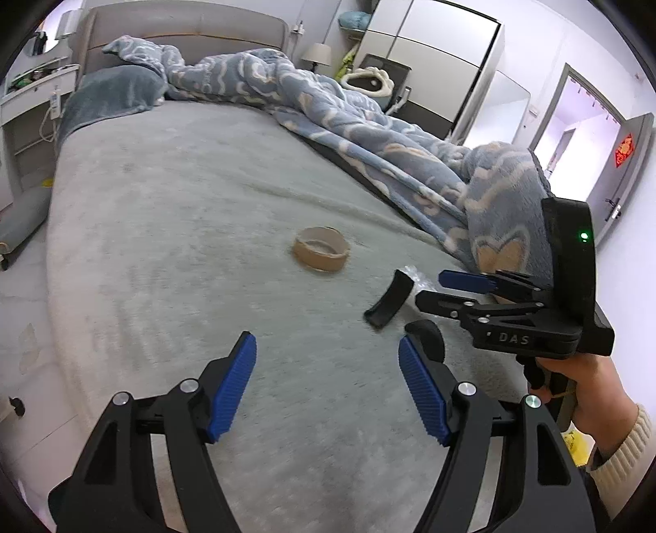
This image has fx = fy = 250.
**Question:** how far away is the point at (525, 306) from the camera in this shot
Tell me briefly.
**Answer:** Roughly 13.7 centimeters.

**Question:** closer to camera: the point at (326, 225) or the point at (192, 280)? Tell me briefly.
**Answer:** Should be the point at (192, 280).

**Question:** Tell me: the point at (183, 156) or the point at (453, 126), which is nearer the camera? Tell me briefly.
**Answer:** Looks like the point at (183, 156).

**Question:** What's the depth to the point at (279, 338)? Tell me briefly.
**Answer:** Maybe 17.6 centimeters.

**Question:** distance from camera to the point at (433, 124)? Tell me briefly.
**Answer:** 164.2 centimeters, roughly.

